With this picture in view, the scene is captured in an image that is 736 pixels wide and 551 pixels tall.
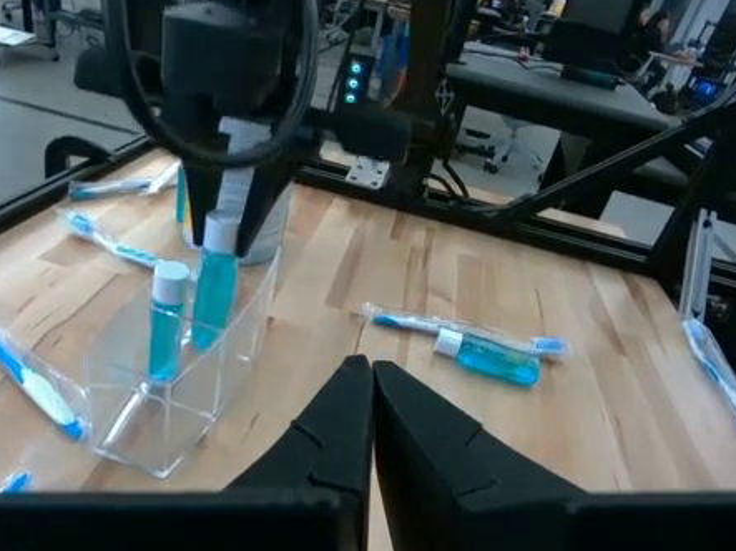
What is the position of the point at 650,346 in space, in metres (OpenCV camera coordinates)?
(0.237, 0.060, 0.471)

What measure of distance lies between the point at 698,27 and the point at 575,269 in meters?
3.377

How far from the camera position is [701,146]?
26.20 inches

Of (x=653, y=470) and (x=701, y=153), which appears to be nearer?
(x=653, y=470)

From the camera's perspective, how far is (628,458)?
363 millimetres

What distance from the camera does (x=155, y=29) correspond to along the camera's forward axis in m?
0.271

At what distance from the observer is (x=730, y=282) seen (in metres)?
0.659

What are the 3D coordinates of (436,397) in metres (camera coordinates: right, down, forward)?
(0.011, 0.020, 0.087)

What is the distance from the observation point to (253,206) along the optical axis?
298mm

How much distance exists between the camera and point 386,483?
90 mm

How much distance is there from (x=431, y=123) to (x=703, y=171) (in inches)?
13.01

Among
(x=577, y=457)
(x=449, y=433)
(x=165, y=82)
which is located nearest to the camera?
(x=449, y=433)

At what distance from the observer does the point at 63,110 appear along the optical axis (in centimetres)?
270.8

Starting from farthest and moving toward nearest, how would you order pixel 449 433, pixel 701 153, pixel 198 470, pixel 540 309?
pixel 701 153, pixel 540 309, pixel 198 470, pixel 449 433

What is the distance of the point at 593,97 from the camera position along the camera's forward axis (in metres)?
0.878

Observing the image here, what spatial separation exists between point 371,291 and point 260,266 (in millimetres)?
99

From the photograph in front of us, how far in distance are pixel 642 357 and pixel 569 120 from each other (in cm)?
50.0

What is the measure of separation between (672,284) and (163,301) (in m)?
0.516

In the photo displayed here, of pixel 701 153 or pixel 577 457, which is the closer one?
pixel 577 457

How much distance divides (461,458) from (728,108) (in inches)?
28.78

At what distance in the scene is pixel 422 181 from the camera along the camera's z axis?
641 millimetres

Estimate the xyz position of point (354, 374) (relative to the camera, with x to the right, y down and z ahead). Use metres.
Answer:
(-0.003, 0.018, 0.099)

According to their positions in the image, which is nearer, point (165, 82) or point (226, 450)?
point (165, 82)
